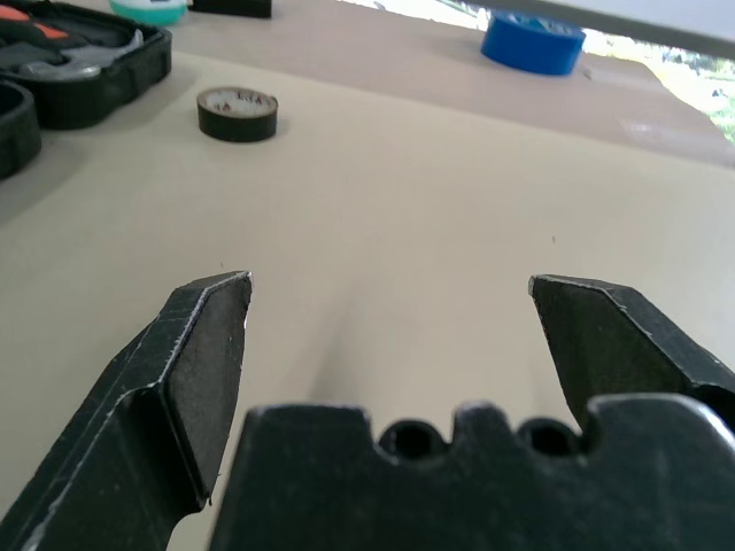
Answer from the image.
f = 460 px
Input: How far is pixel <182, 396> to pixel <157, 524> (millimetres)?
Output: 17 millimetres
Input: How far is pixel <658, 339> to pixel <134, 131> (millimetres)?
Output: 299 millimetres
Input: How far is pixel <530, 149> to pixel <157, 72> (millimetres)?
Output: 298 millimetres
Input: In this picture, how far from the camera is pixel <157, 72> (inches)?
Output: 13.3 inches
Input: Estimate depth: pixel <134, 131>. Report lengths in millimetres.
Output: 281 millimetres
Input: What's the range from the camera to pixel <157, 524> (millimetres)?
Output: 60 millimetres
